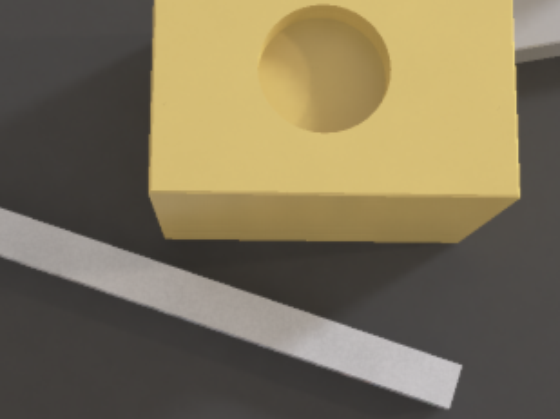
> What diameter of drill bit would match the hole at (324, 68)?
about 26 mm
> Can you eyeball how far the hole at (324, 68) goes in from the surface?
about 8 mm
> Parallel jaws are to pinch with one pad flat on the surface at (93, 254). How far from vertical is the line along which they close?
about 0°
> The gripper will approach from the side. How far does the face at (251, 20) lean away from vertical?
about 90°
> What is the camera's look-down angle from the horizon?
about 80°
